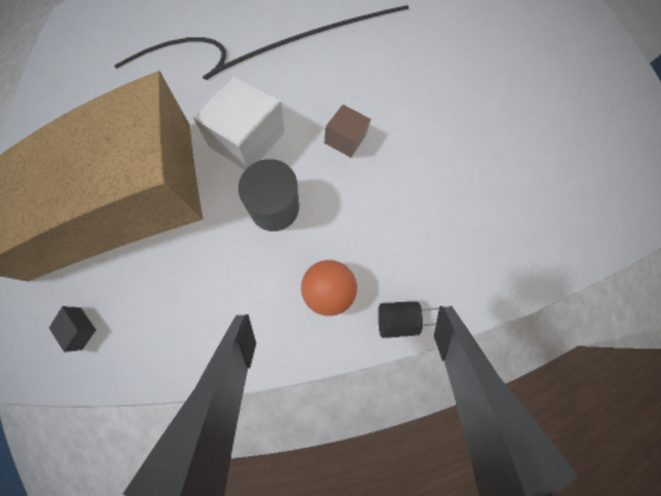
Quick one: how much further out is the block near (346, 130) than the ball near (328, 288), in cm? Number only. 4.0
Quick one: how much further out is the spot at (292, 28) than the plug near (401, 318), in cm? Number only. 8.0
Quick one: how much further out is the spot at (405, 279) than the cylinder near (270, 194), in cm? Number only. 4.4
